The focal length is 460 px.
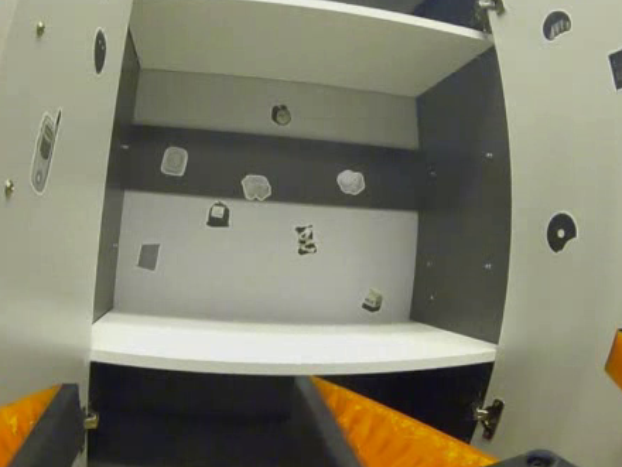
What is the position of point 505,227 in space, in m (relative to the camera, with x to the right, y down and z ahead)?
(0.231, -0.002, 0.500)

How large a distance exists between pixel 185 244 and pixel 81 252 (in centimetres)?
28.3

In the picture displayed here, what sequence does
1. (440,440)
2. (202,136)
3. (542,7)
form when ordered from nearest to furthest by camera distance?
(440,440) → (542,7) → (202,136)

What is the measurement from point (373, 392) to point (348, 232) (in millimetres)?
343

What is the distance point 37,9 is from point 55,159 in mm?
105

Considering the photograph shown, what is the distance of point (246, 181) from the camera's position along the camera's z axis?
0.61 metres

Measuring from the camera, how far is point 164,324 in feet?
1.67

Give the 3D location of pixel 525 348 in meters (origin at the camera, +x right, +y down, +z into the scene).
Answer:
(0.231, 0.138, 0.426)

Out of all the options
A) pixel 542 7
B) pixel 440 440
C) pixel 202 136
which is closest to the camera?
pixel 440 440

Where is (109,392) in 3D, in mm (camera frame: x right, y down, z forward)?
(-310, 310, 654)

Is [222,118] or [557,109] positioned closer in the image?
[557,109]

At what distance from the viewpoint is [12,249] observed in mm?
180

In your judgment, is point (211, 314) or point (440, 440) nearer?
point (440, 440)

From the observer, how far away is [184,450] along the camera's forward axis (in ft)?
1.78

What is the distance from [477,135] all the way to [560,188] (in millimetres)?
187

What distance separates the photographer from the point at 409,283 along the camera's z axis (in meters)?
0.69

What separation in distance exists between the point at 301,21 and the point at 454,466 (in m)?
0.51

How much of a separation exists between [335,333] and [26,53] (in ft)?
1.61

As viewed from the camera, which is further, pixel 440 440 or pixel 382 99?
pixel 382 99

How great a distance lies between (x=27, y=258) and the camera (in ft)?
0.66

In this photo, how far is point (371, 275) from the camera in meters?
0.67

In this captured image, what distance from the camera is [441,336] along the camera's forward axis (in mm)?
550

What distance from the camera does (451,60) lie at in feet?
1.89
